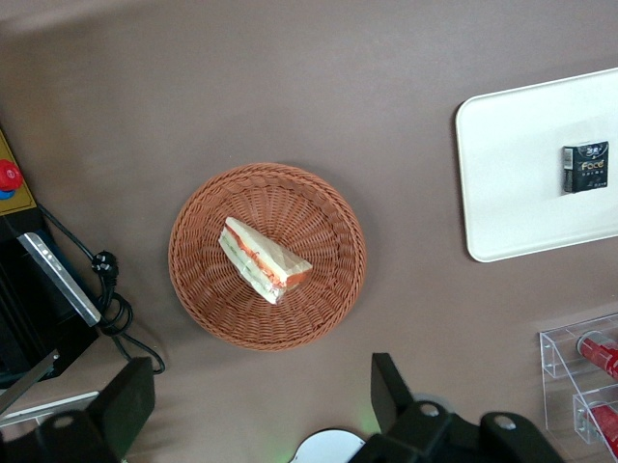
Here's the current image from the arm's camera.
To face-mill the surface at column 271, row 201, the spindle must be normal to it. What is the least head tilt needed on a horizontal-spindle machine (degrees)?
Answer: about 87°
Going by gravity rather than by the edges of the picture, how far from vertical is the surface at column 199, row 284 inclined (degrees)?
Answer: about 38°
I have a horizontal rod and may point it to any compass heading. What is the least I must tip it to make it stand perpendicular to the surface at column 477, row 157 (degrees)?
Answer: about 90°
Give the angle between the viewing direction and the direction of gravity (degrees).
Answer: about 14°
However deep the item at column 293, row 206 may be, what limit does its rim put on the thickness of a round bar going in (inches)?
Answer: about 11 in
